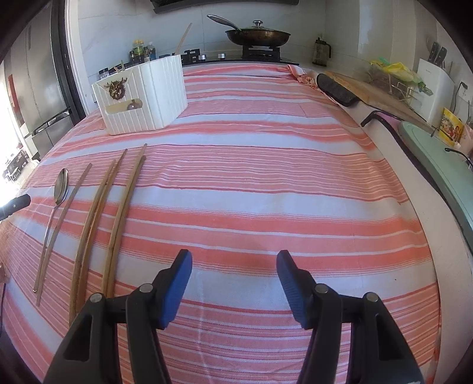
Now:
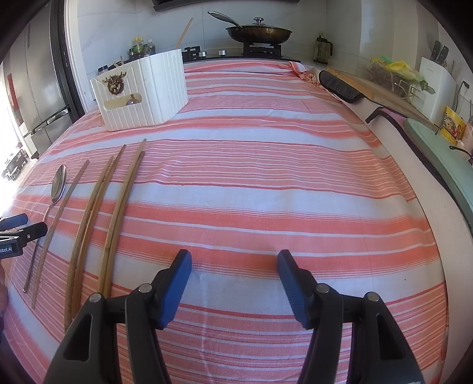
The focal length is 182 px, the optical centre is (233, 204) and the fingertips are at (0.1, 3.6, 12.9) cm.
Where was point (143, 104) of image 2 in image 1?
[144, 109]
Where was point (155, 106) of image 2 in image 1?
[155, 111]
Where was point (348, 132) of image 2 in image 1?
[343, 136]
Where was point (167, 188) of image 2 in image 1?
[167, 192]
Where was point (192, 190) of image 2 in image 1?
[190, 194]
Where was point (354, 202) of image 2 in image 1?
[345, 204]
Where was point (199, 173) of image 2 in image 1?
[198, 177]
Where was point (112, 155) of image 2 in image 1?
[114, 159]
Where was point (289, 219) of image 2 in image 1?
[281, 220]
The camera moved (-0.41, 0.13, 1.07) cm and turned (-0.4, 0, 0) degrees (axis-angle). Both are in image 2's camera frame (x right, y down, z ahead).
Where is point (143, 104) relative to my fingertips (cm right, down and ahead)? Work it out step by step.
Same point in image 1: (144, 109)
Lens distortion: too large to triangulate
Depth ≈ 23.5 cm
Right of the camera ≈ -14.5 cm
Down from the camera ≈ -16.1 cm
From the fingertips = (right, down, depth) - fingertips = (-14.5, -16.1, 23.5) - (0.1, 3.6, 12.9) = (-14.6, -19.7, 10.6) cm
Between the fingers? no
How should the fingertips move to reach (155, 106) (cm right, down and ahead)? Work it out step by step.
Same point in image 1: (155, 111)
Lens distortion: too large to triangulate
Depth ≈ 24.2 cm
Right of the camera ≈ -12.6 cm
Down from the camera ≈ -15.7 cm
From the fingertips = (right, down, depth) - fingertips = (-12.6, -15.7, 24.2) - (0.1, 3.6, 12.9) = (-12.7, -19.3, 11.3) cm
Between the fingers? no
